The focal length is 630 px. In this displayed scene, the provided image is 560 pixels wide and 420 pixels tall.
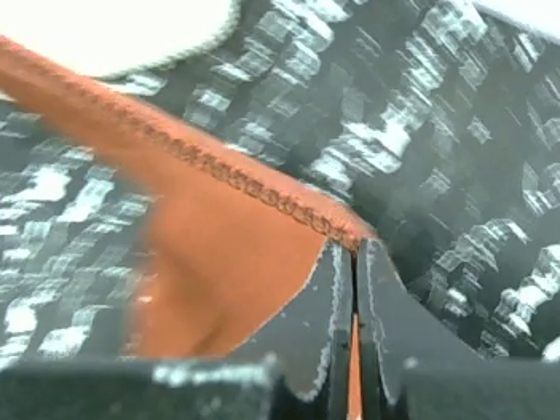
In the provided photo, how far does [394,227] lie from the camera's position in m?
0.575

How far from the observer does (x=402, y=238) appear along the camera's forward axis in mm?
570

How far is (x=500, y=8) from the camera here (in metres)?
0.619

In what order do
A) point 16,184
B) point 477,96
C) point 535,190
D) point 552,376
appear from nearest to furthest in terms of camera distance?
point 552,376
point 535,190
point 477,96
point 16,184

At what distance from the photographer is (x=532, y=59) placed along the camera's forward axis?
59.5 centimetres

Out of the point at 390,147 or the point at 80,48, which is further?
the point at 80,48

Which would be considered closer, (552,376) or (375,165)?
(552,376)

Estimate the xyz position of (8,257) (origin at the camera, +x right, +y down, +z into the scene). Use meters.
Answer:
(-0.273, 0.047, 0.678)

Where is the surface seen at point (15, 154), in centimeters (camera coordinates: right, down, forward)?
(-28.9, -6.3, 72.5)

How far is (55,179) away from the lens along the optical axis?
2.288 feet

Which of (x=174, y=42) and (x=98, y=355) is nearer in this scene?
(x=98, y=355)

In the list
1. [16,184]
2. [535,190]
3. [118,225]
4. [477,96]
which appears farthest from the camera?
[16,184]

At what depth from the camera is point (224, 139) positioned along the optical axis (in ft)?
2.160

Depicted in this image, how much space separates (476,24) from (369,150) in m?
0.180

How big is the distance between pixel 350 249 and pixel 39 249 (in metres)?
0.594

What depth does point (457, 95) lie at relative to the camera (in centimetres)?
60.4

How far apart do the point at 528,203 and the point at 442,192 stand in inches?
3.12

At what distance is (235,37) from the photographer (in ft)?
2.306

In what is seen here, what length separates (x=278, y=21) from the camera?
2.281 ft

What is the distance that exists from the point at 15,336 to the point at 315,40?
421 millimetres

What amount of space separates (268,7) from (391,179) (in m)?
0.260

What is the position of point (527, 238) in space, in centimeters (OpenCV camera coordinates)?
(22.0, 2.6, 53.7)

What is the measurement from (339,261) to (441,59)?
545mm
